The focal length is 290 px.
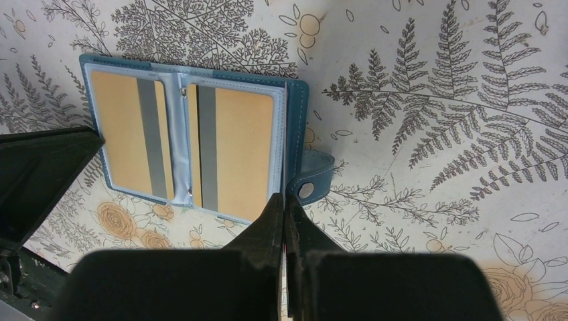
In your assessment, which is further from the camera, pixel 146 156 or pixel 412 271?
pixel 146 156

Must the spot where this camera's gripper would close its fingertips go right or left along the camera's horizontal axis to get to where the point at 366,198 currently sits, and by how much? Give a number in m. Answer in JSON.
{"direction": "right", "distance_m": 0.050}

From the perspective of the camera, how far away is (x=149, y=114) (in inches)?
7.48

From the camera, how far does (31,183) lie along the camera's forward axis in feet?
0.596

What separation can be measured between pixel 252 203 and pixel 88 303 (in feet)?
0.536

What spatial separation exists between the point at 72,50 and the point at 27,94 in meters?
0.065

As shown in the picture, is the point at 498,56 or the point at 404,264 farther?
the point at 498,56

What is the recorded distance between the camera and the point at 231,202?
0.198m

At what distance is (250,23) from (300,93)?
46mm

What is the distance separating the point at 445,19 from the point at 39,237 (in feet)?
1.291

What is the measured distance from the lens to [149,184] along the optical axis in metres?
0.215

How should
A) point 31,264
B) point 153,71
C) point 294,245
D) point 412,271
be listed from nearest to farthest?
point 412,271
point 294,245
point 153,71
point 31,264

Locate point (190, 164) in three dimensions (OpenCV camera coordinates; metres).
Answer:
(-0.066, 0.001, 0.198)

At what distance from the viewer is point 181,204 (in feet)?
0.708

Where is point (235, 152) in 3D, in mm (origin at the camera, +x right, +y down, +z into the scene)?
(-32, -7, 181)

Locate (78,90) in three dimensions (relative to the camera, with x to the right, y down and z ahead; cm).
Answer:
(-14.9, -5.3, 20.6)

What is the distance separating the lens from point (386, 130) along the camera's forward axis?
15.9 centimetres

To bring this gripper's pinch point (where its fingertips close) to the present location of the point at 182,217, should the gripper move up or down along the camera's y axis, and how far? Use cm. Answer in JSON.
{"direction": "down", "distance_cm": 2.4}

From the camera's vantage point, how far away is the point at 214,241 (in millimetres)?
229

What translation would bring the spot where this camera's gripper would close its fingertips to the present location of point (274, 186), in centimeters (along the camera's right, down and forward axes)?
(-0.7, -0.4, 3.2)

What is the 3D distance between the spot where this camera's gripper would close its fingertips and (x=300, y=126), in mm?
45

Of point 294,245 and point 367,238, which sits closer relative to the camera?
point 294,245

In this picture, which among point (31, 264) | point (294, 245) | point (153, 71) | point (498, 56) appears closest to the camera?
point (294, 245)

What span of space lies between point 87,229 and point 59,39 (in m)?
0.166

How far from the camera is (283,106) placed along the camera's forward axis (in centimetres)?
16.0

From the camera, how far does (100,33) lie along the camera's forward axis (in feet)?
0.599

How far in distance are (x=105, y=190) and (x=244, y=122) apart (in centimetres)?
15.2
